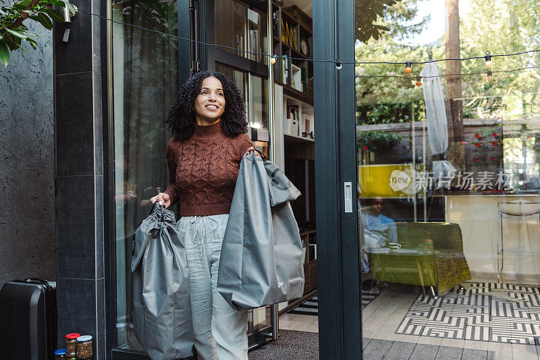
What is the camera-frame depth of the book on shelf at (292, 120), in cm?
443.4
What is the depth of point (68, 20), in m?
2.60
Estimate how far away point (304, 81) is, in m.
4.69
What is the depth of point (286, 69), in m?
4.24
